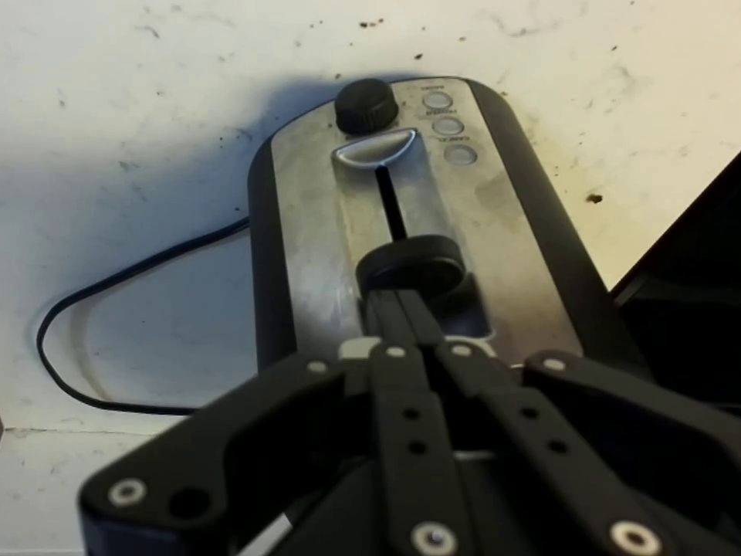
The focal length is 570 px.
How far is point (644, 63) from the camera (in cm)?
29.6
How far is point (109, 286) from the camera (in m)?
0.386
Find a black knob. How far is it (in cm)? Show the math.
Position in the image: (366, 106)
Opposite edges: (336, 116), (394, 97)
Apparent span = √((394 - 336)² + (116 - 97)²) = 61 px
Real span ≈ 2.7 cm
Distance from the camera = focal length × real span / apparent span = 570 × 2.7 / 61 = 25.2 cm
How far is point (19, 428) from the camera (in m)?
0.518
